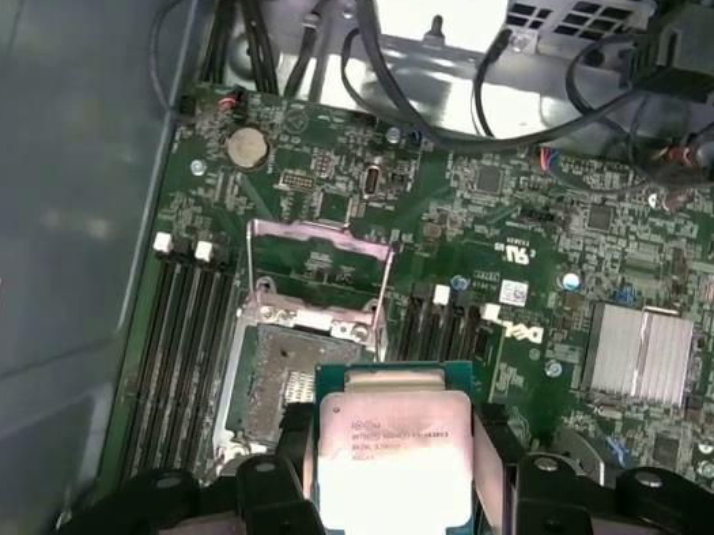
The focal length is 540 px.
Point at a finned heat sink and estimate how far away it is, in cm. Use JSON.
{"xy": [637, 351], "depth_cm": 25.4}
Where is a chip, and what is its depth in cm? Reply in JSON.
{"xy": [388, 448], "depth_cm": 15.0}
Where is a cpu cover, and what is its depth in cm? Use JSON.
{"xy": [316, 262], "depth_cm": 27.1}
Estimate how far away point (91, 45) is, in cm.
18.8
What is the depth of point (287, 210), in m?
0.273
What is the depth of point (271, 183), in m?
0.274
